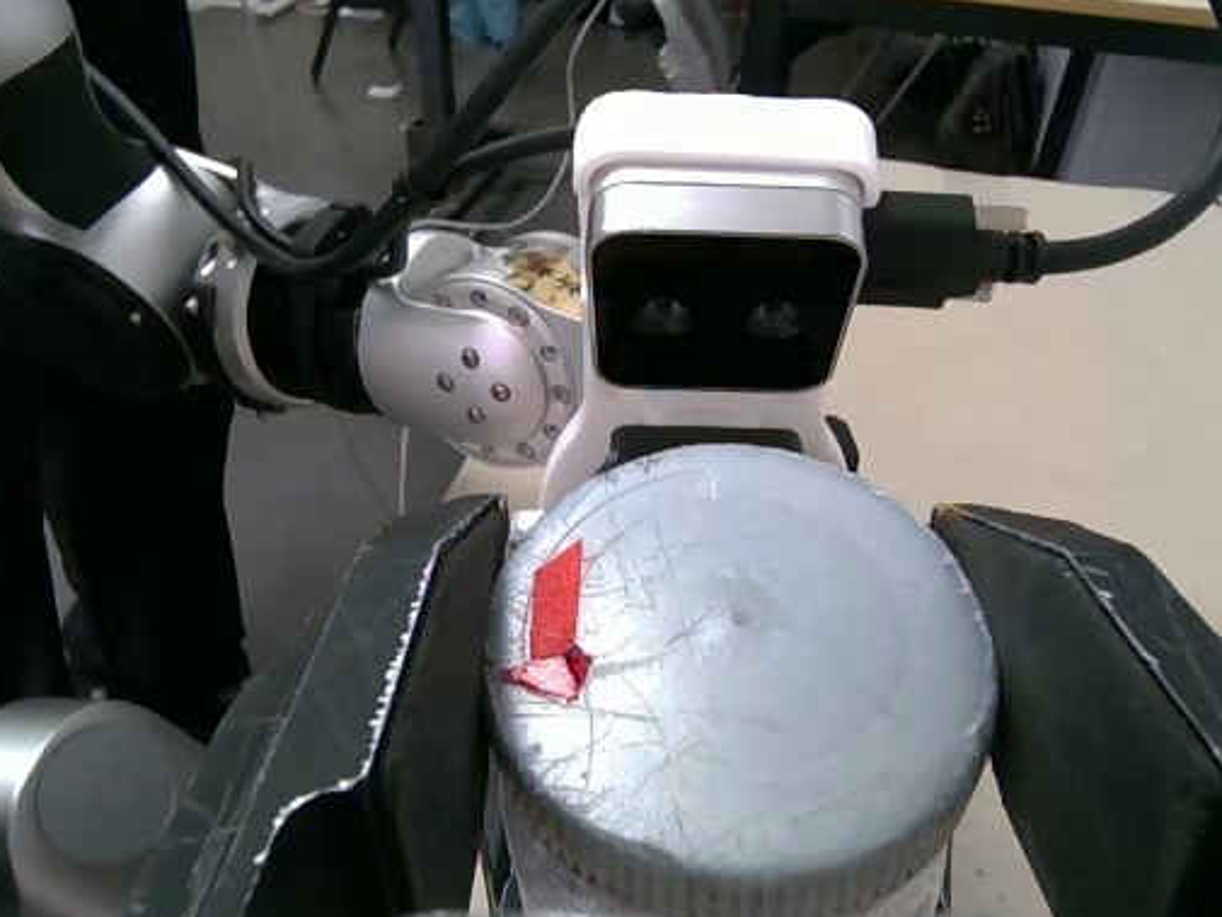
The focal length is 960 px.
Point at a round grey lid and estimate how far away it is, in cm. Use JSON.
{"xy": [751, 744], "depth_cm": 7.8}
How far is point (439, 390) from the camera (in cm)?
27.5
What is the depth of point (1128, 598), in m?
0.072
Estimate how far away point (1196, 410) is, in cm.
43.9
